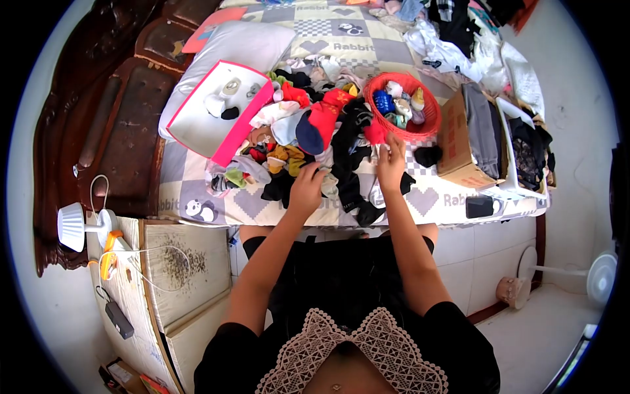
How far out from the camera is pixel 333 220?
2.069ft

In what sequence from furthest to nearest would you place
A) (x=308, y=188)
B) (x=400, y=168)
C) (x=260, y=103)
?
(x=260, y=103) → (x=308, y=188) → (x=400, y=168)

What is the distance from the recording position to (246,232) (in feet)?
2.106

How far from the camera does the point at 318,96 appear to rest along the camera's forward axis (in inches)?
26.29

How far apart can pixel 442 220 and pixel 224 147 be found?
761mm

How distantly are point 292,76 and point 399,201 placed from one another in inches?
22.30

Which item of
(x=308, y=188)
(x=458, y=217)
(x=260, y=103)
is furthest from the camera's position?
(x=458, y=217)

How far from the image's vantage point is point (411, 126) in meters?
0.666

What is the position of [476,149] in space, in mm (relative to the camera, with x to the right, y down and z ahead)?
(464, -130, 441)

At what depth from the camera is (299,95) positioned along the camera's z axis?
58.7 cm

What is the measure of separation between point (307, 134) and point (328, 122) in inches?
3.15

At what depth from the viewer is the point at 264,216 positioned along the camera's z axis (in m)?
0.636

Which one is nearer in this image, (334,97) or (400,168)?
(400,168)

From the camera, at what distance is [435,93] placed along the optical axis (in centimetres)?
68.2

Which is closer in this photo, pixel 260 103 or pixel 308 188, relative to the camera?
pixel 308 188

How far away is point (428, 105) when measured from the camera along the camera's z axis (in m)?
0.622

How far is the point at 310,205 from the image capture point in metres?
0.481

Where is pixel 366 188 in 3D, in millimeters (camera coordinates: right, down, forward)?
(160, -19, 627)

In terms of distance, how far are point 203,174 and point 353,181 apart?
1.696ft

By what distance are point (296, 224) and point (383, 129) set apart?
0.385m

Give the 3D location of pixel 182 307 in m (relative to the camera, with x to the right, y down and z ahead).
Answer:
(-0.472, 0.398, 0.513)

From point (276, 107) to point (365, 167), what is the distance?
0.337m

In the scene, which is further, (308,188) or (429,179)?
(429,179)
